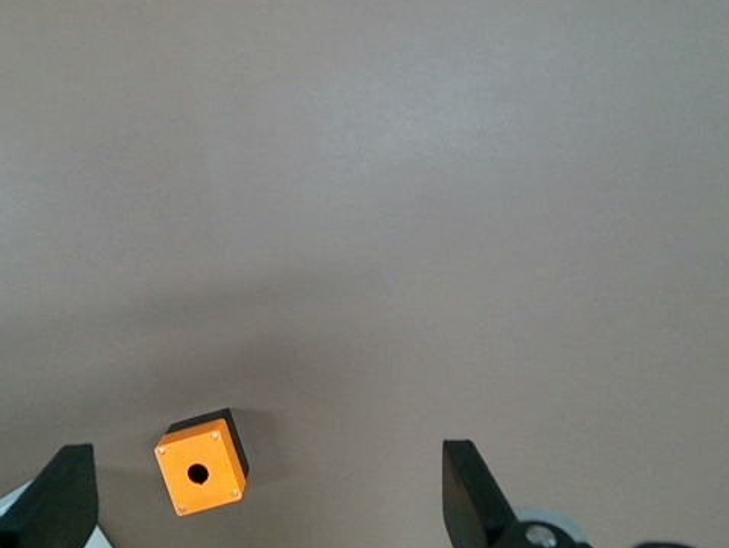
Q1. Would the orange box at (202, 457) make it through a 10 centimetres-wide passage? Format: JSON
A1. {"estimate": true}

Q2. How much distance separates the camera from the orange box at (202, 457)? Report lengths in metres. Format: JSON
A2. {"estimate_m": 0.611}

